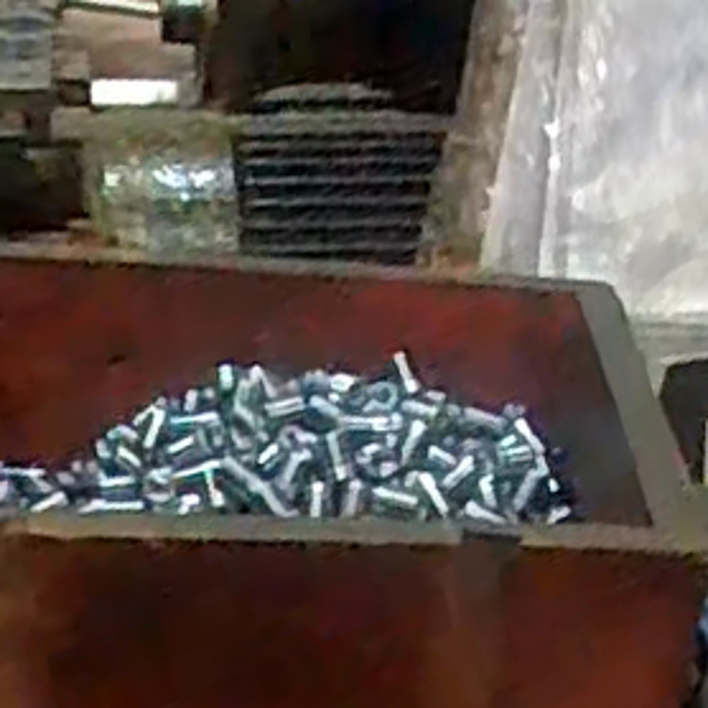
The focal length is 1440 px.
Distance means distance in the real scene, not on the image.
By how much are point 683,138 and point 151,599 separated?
0.414m

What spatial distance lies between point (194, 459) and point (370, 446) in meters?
0.087

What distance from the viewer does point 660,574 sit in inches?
21.51

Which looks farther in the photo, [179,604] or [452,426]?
[452,426]

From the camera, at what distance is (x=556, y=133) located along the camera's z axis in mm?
795

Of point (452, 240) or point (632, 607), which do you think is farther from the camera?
point (452, 240)

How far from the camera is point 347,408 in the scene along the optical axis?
71.8 centimetres

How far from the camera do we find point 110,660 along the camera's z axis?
1.862 feet

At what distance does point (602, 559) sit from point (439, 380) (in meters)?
0.230

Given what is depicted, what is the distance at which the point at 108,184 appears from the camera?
2.976 feet

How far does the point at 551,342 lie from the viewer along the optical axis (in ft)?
2.507

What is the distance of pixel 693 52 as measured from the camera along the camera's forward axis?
2.570 ft

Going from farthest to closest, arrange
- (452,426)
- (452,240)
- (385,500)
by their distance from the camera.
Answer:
(452,240) > (452,426) > (385,500)

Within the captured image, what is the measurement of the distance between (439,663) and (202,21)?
0.763 meters

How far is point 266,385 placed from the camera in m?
0.735

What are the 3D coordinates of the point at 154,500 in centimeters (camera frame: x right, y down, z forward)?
(-9.6, 7.1, 70.4)

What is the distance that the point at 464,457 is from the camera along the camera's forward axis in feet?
2.303

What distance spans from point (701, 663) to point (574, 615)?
0.159 m

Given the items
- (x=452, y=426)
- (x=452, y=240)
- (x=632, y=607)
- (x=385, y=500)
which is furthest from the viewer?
(x=452, y=240)

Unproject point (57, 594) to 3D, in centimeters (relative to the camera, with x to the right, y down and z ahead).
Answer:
(-11.2, 9.2, 55.4)

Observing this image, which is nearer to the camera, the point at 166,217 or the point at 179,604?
the point at 179,604

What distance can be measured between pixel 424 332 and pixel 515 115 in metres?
0.134

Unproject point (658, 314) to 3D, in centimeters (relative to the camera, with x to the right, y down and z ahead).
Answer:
(17.5, -2.3, 82.3)
